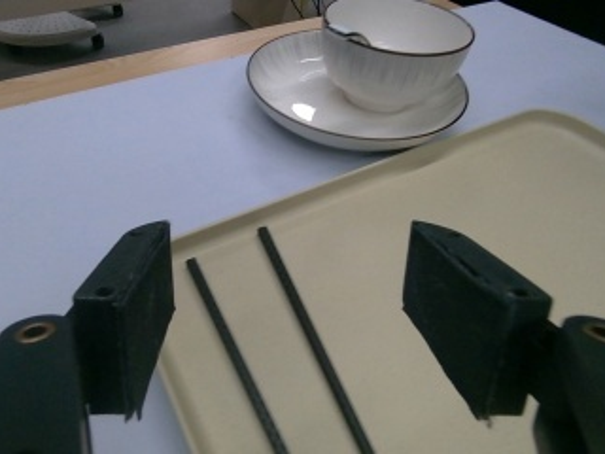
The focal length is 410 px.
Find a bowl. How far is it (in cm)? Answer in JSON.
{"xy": [392, 29], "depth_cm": 35.6}
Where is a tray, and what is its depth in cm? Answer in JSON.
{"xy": [530, 184], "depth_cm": 29.6}
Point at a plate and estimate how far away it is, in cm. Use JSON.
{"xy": [299, 99], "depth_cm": 35.7}
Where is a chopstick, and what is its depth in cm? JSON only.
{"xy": [339, 392], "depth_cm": 19.1}
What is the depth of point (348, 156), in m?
0.315
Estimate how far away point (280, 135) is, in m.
0.331
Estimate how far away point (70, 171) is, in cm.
29.8
